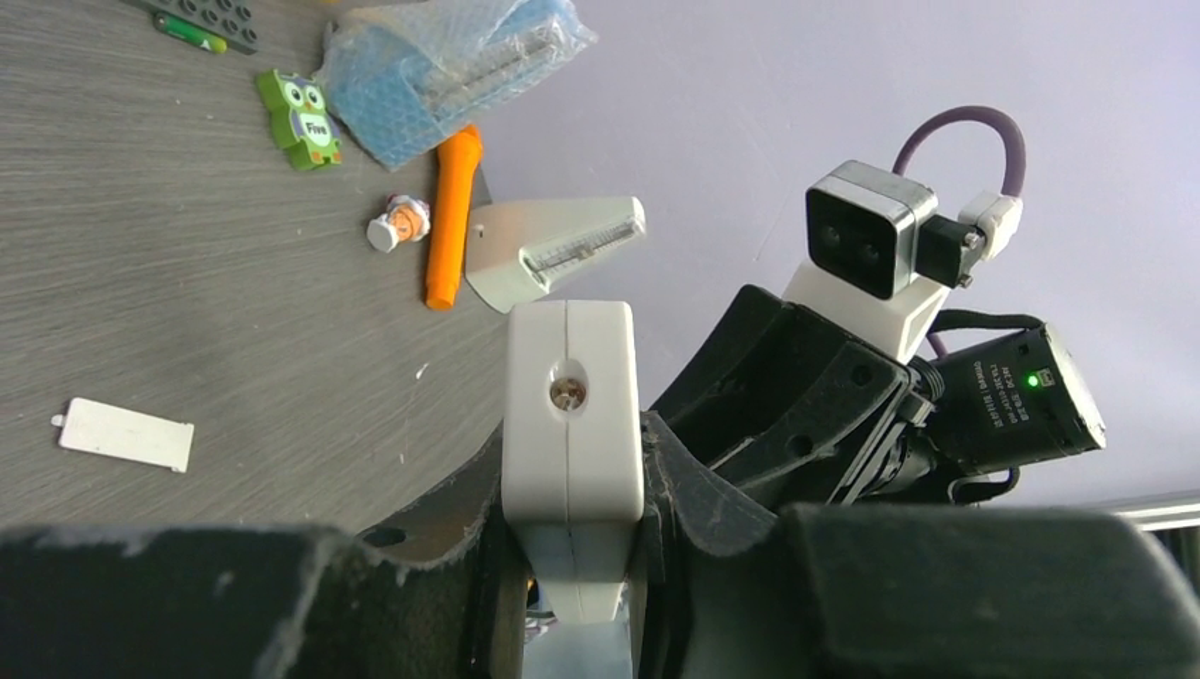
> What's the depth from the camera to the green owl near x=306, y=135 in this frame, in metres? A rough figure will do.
0.45 metres
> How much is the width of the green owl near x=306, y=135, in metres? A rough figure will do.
0.04 metres
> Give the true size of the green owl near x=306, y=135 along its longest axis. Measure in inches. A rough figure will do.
3 inches
